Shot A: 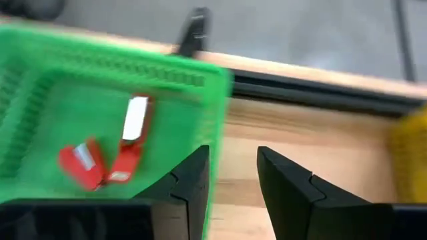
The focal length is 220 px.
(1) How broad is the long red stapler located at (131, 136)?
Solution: 17 mm
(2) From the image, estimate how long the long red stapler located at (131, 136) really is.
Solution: 69 mm
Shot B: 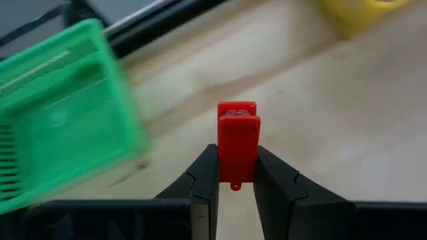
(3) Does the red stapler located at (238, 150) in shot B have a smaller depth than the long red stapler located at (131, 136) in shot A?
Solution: yep
